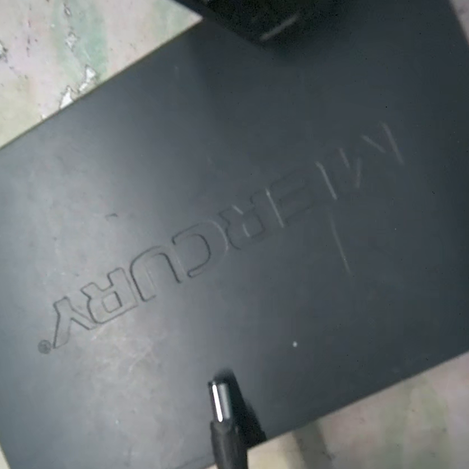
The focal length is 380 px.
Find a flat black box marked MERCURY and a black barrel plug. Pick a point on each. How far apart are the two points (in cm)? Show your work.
Flat black box marked MERCURY: pixel (239, 267), depth ≈ 10.4 cm
Black barrel plug: pixel (225, 407), depth ≈ 10.1 cm
Gap across the image ≈ 3.5 cm
Depth gap = 10.4 - 10.1 = 0.3 cm
Total distance = √(gap across the image² + depth gap²) = √(3.5² + 0.3²) = 3.5 cm
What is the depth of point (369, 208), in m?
0.099
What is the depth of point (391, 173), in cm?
9.7
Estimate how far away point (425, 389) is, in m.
0.120
